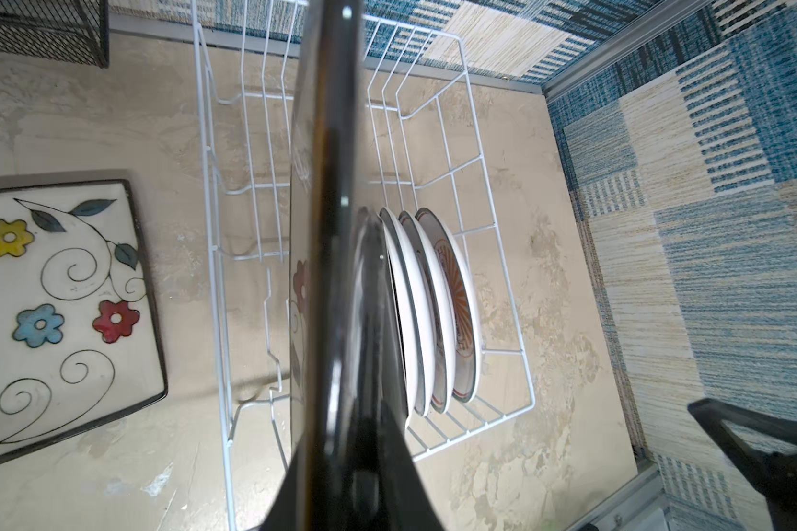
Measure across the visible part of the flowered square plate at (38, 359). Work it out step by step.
Physical span ≈ 21.4 cm
Edge pixels: (13, 189), (40, 447)
Apparent span = sqrt((40 - 13)^2 + (447 - 189)^2) = 259 px
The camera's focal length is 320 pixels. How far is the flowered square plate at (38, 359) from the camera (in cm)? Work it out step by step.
Distance = focal length * physical span / apparent span = 320 * 21.4 / 259 = 26.4 cm
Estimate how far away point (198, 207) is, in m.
0.373
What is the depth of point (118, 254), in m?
0.321
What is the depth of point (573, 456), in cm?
53.0
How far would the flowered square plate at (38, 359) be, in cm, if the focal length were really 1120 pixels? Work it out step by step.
Distance = focal length * physical span / apparent span = 1120 * 21.4 / 259 = 92.5 cm
